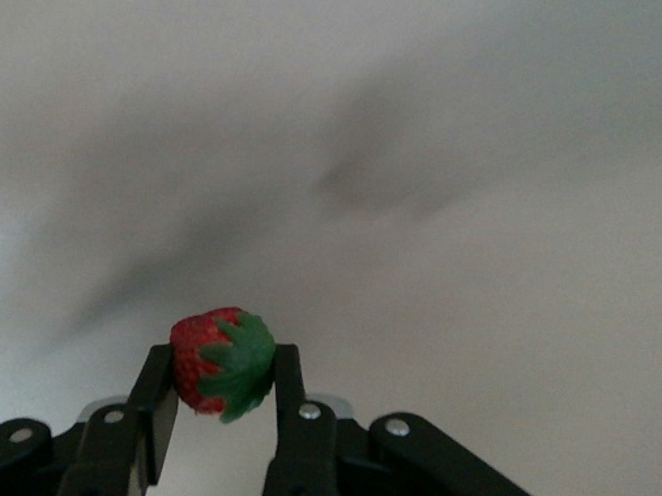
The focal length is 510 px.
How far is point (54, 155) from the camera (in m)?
0.244
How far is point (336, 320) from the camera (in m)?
0.256
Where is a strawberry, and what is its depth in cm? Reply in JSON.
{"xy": [223, 347], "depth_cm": 14.3}
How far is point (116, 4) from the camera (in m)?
0.214
